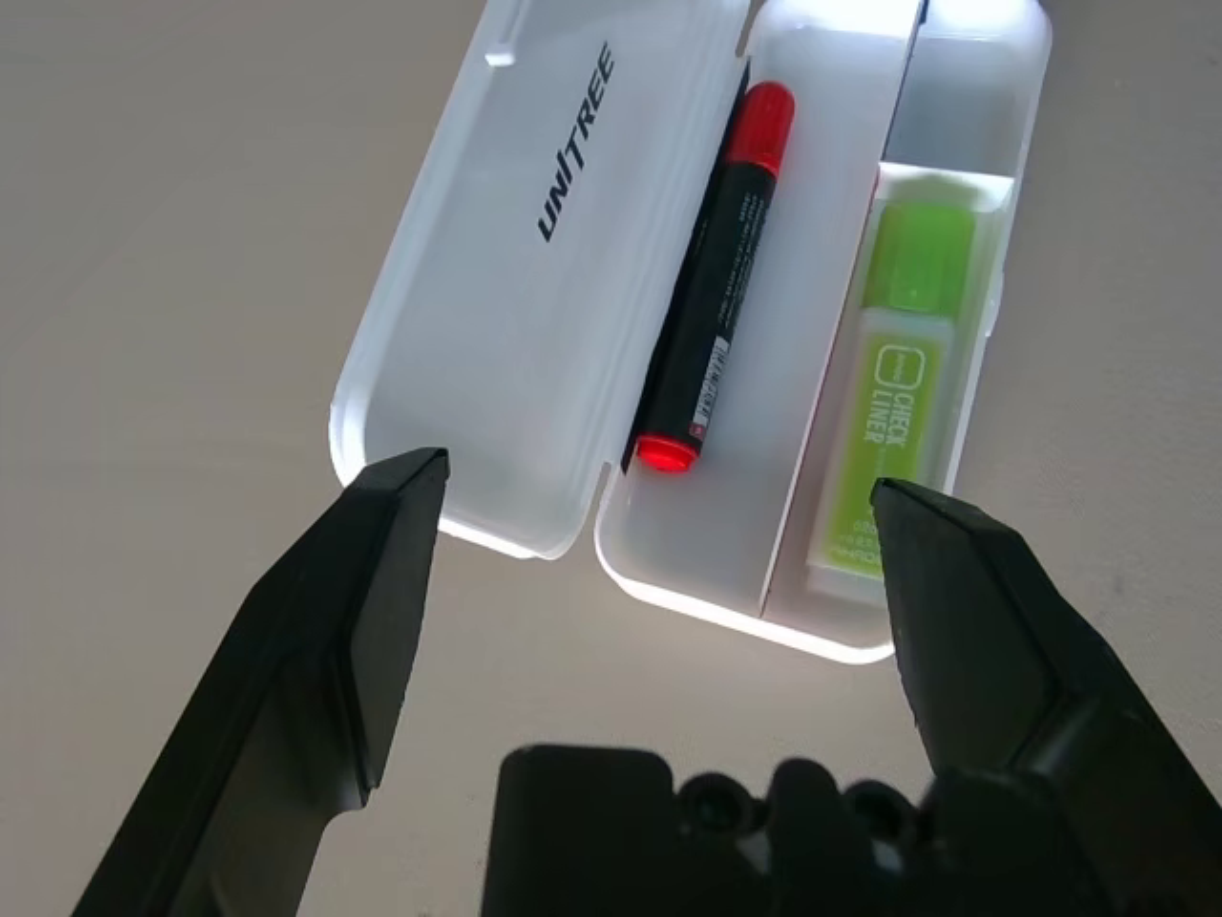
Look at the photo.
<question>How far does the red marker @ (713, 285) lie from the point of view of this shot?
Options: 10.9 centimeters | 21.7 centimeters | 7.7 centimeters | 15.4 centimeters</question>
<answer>21.7 centimeters</answer>
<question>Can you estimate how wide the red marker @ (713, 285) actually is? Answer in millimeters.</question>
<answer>20 millimeters</answer>
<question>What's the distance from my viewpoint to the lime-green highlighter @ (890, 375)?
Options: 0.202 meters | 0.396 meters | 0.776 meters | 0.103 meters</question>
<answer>0.202 meters</answer>
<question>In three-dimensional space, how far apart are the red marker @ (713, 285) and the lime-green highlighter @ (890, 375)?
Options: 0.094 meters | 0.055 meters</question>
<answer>0.055 meters</answer>
